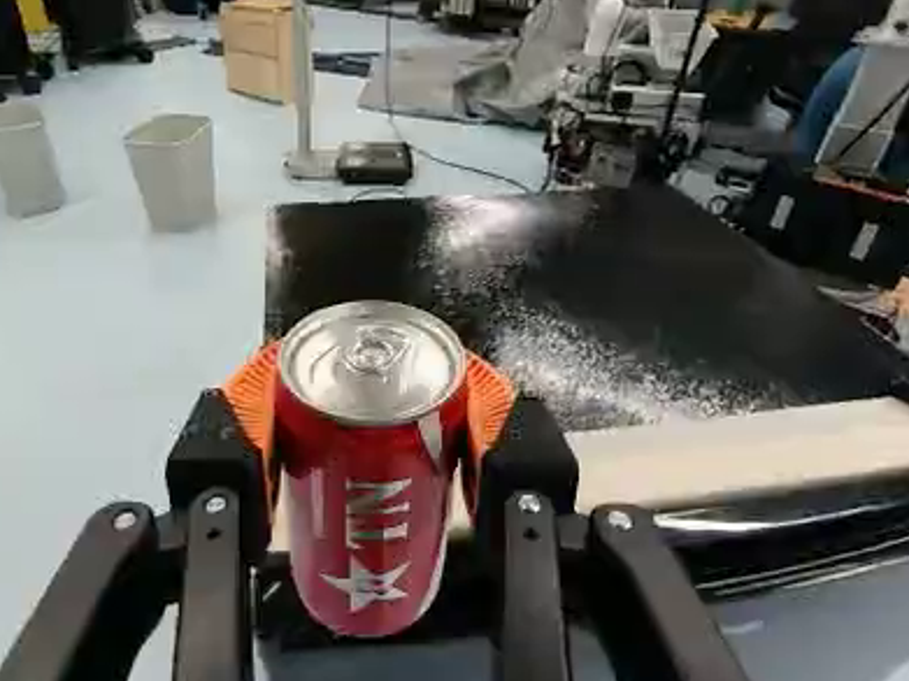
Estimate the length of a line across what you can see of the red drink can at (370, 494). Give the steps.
Real size ~ 11.8 cm
Edges: (370, 303), (370, 635)
Size in the image = 635 - 303 = 332 px
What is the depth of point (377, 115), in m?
3.48
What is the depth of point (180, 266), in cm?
195.2
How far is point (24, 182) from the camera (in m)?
2.20
